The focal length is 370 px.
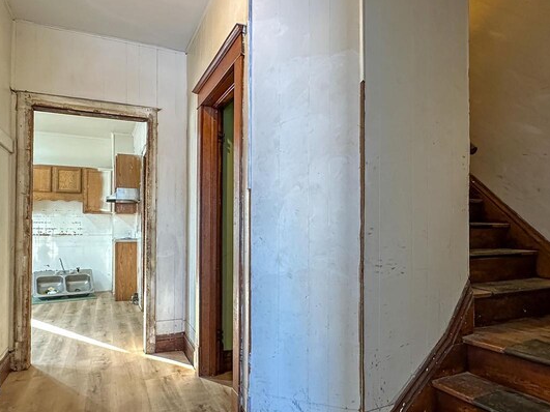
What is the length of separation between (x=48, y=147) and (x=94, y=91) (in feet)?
12.3

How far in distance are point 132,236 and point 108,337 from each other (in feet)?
8.83

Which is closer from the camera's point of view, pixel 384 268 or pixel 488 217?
pixel 384 268

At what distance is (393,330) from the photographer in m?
1.62

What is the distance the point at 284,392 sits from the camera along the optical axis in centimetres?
170

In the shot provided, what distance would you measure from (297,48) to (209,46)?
1142 millimetres

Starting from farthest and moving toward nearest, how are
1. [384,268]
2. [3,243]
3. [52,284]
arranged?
[52,284] > [3,243] > [384,268]

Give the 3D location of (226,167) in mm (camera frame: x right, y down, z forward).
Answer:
(-375, -295, 2826)

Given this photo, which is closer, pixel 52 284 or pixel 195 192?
pixel 195 192

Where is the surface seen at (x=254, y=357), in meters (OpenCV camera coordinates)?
(-0.10, 0.75, 1.76)

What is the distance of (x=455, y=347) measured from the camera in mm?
1752

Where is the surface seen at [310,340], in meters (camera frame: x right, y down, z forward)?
(0.16, 0.62, 1.66)

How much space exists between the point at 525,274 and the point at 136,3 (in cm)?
326

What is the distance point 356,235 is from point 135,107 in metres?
2.42

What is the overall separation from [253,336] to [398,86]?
1367 mm

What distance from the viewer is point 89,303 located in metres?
5.12

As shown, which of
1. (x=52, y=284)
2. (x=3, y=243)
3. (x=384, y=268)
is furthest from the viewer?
(x=52, y=284)

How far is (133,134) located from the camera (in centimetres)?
598

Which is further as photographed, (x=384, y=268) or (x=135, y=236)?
(x=135, y=236)

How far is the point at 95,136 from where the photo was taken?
6201 mm

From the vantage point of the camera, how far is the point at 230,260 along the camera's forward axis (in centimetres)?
277

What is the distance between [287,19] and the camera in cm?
179

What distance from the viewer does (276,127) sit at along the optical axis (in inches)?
70.4
